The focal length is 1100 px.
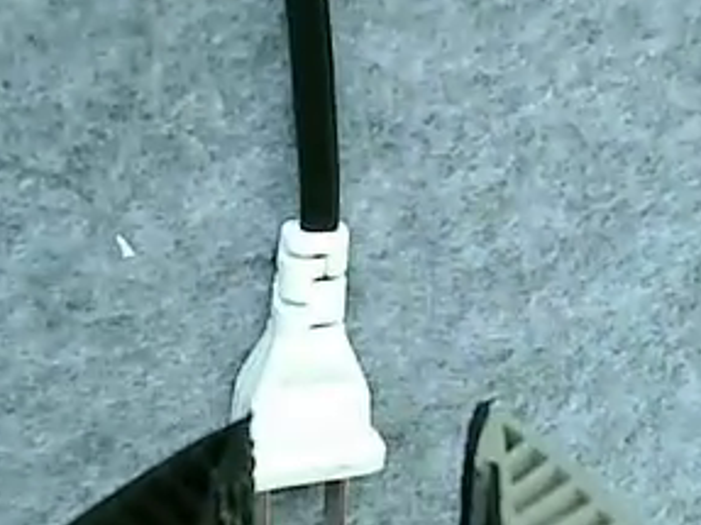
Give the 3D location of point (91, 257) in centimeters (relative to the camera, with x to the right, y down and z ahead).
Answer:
(-3.4, -0.1, 14.3)

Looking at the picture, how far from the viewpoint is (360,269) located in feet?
0.52

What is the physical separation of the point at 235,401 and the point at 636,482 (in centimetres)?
8.2

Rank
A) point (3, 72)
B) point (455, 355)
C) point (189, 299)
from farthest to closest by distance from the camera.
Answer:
point (455, 355) → point (189, 299) → point (3, 72)

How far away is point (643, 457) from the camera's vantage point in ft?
0.66

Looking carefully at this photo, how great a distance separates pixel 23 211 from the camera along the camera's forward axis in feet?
0.45

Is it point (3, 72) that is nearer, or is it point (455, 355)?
point (3, 72)

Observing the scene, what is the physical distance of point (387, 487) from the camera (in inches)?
7.22

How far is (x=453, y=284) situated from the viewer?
165 mm

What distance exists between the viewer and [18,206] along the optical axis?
0.446 feet

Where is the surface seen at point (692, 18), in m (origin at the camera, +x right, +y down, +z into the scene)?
(0.047, -0.033, 0.155)

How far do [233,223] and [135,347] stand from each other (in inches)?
0.90

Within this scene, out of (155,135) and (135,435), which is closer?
(155,135)

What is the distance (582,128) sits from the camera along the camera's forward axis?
15.8 centimetres

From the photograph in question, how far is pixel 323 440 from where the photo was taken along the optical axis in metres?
0.17
